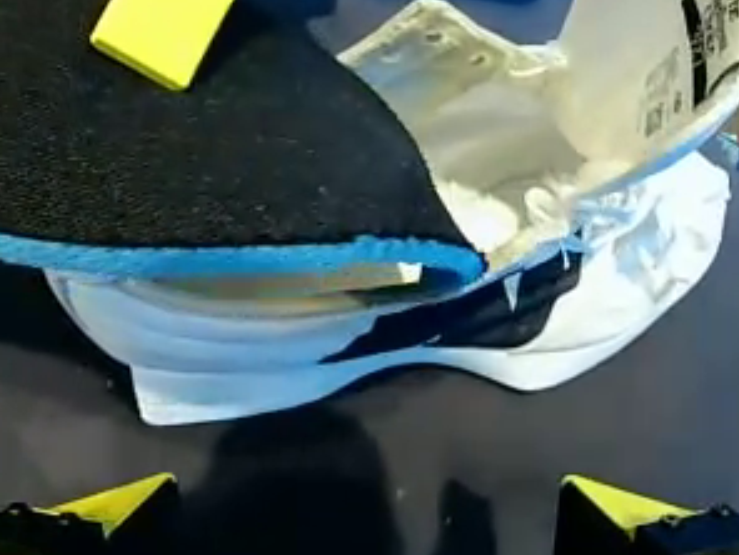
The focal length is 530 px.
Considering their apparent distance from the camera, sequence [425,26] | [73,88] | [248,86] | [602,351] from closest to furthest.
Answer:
[73,88] → [248,86] → [425,26] → [602,351]

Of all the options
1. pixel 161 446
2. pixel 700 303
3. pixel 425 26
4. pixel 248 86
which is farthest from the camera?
pixel 700 303

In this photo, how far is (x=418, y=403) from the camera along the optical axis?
0.21 m

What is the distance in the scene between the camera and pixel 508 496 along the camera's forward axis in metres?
0.19

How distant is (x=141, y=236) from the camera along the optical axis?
6.8 centimetres

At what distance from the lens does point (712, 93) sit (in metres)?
0.09

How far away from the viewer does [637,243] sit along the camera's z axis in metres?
0.18

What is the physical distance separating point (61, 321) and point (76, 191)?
0.17 m

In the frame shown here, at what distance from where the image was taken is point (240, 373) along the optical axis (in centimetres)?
17.4

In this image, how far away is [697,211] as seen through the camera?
0.572 ft

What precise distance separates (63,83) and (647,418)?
249 mm

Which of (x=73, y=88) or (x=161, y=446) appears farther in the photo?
(x=161, y=446)

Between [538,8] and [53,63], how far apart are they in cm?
37.7

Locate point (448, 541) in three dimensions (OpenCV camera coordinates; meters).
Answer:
(0.030, 0.101, 0.184)

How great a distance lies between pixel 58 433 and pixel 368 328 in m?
0.14

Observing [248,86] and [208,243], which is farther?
[248,86]

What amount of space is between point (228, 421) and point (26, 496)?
95 millimetres

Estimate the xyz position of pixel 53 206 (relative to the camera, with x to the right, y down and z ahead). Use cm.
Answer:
(-4.1, -0.9, 5.9)

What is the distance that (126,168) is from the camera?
0.07 meters

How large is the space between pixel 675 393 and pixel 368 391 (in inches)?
5.93

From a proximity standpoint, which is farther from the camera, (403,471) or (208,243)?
(403,471)

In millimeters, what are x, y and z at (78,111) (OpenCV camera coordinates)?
(-44, -25, 68)

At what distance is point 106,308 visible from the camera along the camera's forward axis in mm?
129
